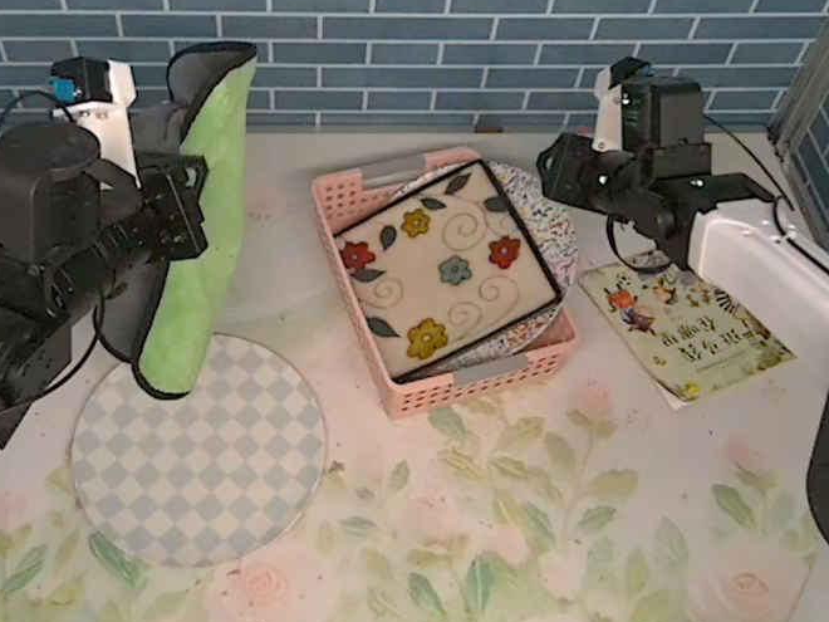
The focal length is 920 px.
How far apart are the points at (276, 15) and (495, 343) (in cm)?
47.6
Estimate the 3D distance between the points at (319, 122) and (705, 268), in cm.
67.2
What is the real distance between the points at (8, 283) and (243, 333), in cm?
53.1
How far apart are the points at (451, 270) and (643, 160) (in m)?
0.305
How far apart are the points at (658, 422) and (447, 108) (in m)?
0.465
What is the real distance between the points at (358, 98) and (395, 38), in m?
0.111
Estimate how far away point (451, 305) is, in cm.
100.1
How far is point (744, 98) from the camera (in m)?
1.233
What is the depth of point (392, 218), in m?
1.081
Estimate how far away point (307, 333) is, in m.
1.048
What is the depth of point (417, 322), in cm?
101.3
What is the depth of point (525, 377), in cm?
97.1
